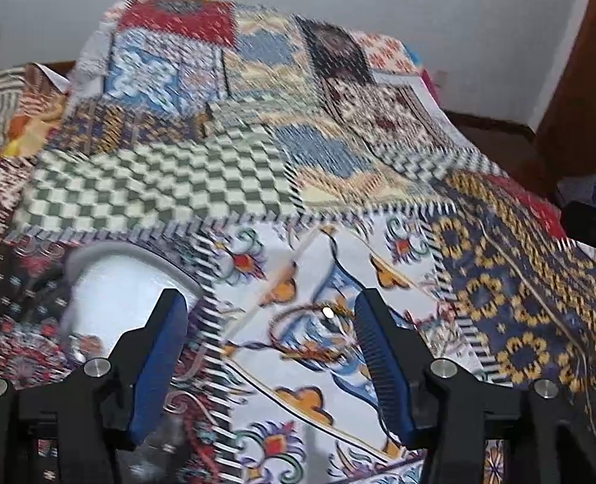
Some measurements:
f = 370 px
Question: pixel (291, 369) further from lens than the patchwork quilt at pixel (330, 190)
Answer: No

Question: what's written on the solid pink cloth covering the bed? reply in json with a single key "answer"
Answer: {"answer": "the cloth isn't solid pink, it's a multicolored patchwork print, and no writing can be made out on it"}

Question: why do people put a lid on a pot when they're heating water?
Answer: a lid traps the heat and steam, so the water boils faster.

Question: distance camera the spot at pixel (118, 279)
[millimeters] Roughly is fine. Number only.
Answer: 229

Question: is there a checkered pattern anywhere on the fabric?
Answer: yes, there's a green and white checkered section on it.

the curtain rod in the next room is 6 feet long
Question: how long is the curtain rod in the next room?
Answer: the curtain rod is 6 feet long.

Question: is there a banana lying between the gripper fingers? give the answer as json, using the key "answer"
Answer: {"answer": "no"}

